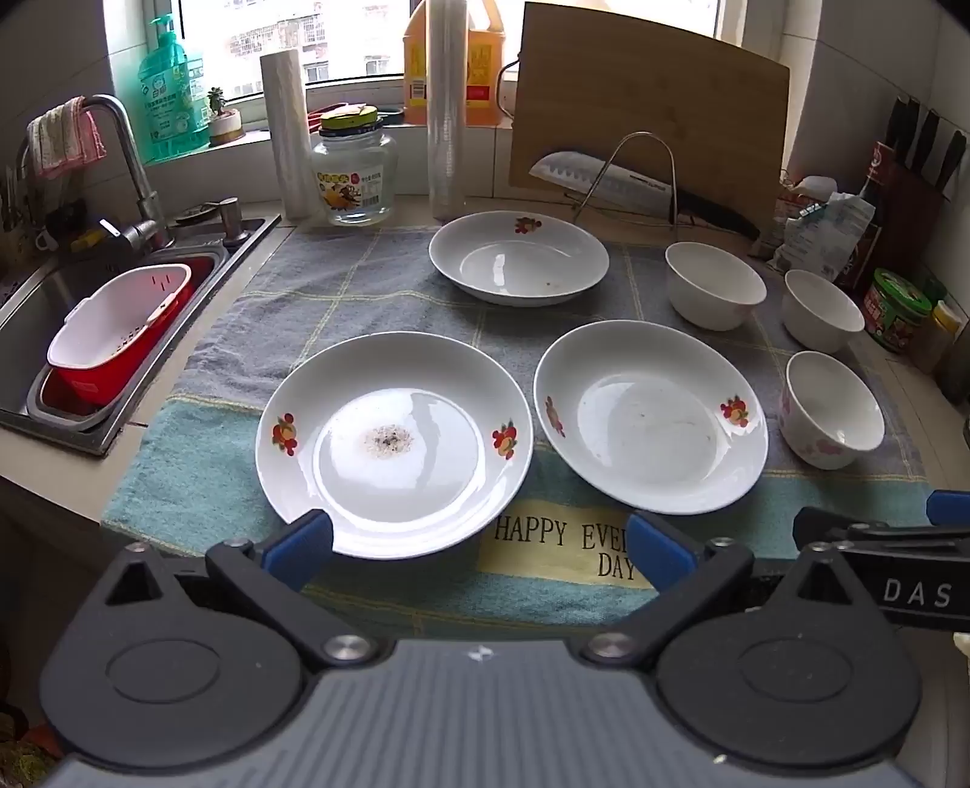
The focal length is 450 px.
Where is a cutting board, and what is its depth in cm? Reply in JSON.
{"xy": [598, 75], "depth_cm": 42.0}
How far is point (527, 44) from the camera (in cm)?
41.0
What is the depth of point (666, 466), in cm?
30.4
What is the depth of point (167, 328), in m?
0.420
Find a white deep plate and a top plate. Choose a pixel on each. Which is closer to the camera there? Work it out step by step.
White deep plate: at (402, 433), depth ≈ 31.8 cm
Top plate: at (510, 258), depth ≈ 47.9 cm
Depths: 31.8 < 47.9
Answer: white deep plate
